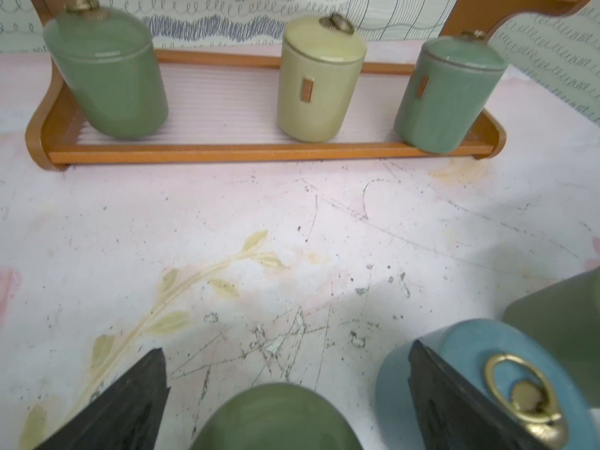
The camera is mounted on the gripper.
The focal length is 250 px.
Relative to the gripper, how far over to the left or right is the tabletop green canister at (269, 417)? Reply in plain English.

The lateral move that lines the hand up with the tabletop green canister at (269, 417) is 0.8 cm to the left.

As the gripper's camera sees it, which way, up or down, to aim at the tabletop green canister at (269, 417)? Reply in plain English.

In the camera picture, the vertical way to aim at the tabletop green canister at (269, 417) is down.

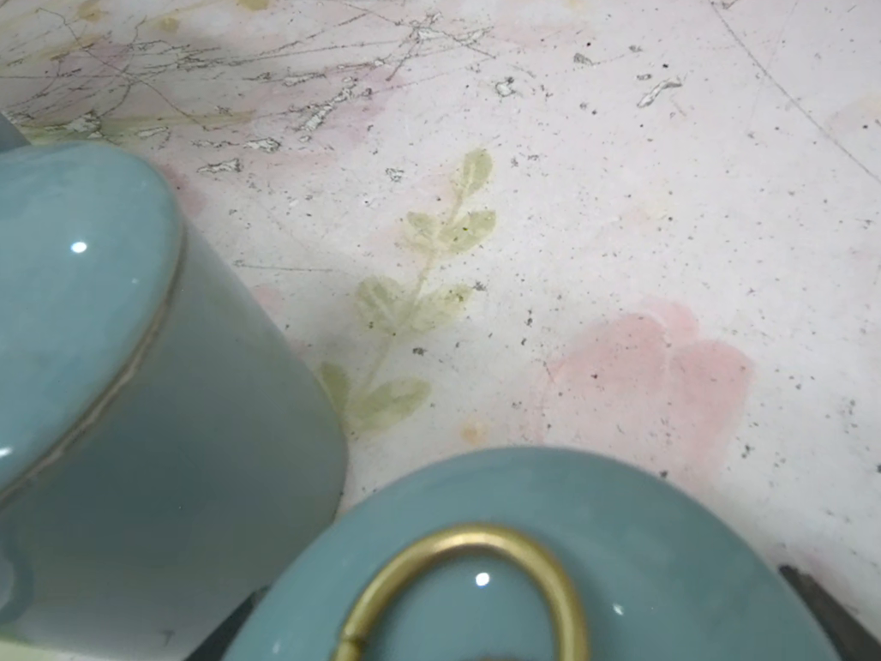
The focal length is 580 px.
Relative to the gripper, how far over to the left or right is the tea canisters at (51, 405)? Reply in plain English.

The lateral move that lines the hand up with the tea canisters at (51, 405) is 6.8 cm to the left.

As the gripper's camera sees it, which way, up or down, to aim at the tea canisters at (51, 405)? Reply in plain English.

In the camera picture, the vertical way to aim at the tea canisters at (51, 405) is up.

